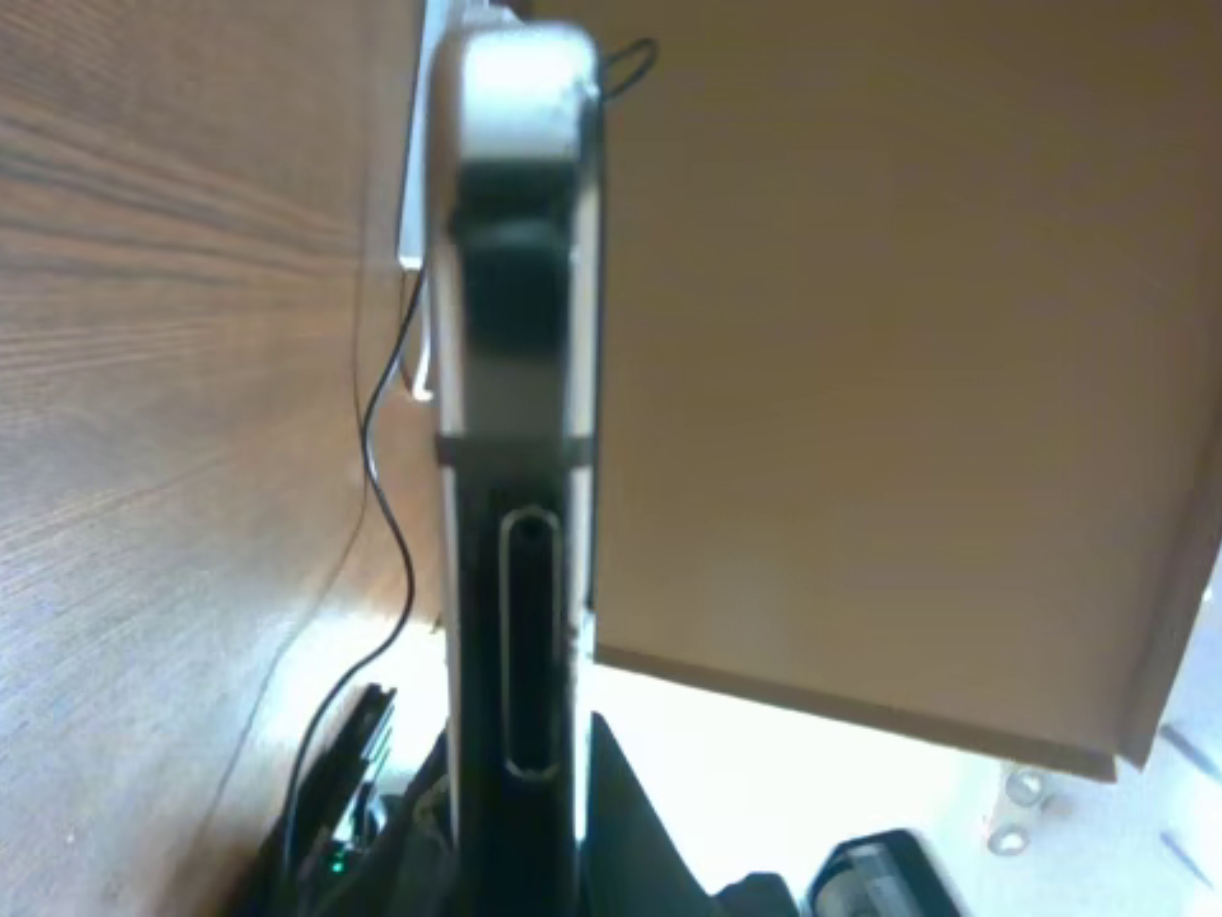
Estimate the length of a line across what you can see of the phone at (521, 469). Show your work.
True span ≈ 1.1 cm
Edge pixels: (441, 469), (594, 469)
Span in the image = 594 − 441 = 153 px
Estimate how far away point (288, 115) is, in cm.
32.4
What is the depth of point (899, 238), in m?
0.825
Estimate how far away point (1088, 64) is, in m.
0.791
